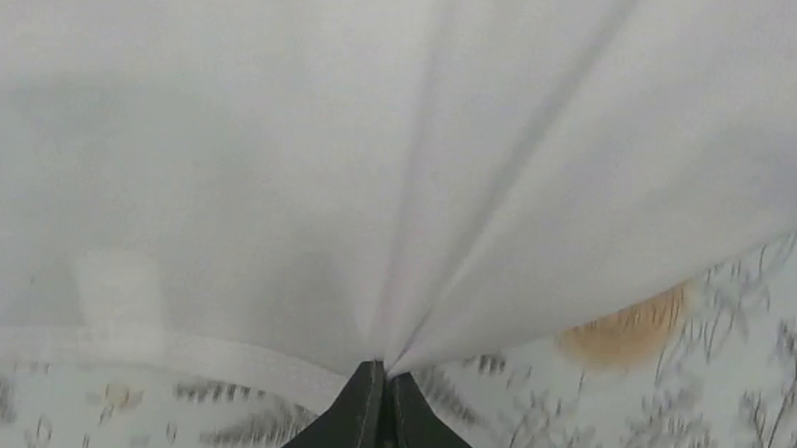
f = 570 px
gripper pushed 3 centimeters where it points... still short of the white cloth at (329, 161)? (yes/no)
yes
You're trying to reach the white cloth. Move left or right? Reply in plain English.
To line up with the white cloth, the gripper must shift left.
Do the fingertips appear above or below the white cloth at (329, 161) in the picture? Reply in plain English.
In the picture, the fingertips are below the white cloth at (329, 161).
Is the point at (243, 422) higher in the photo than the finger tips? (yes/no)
No.
